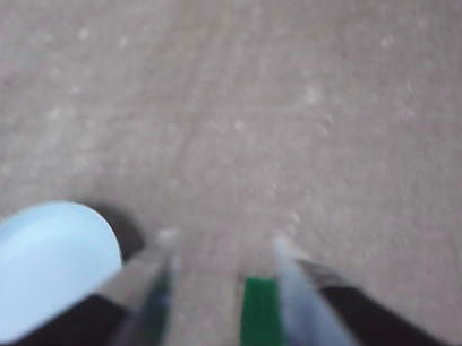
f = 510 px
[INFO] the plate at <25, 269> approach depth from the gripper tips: 29 cm
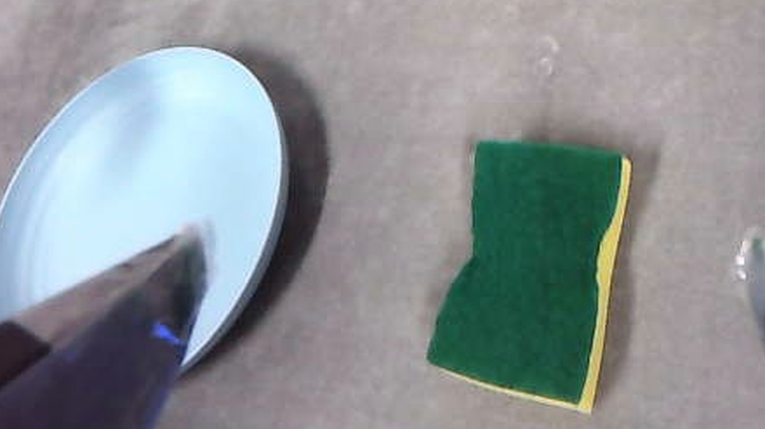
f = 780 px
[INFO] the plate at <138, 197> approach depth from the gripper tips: 29 cm
